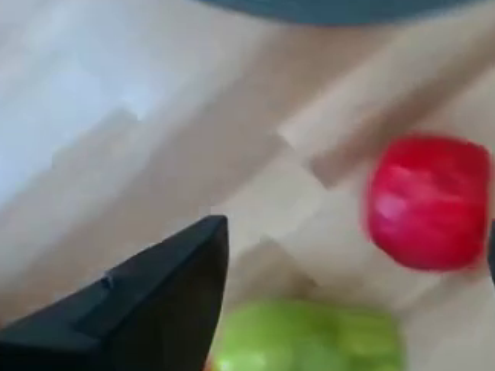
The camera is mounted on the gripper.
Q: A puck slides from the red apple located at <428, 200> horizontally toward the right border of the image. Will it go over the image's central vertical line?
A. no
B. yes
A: A.
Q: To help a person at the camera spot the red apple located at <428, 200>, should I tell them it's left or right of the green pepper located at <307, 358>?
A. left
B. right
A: B.
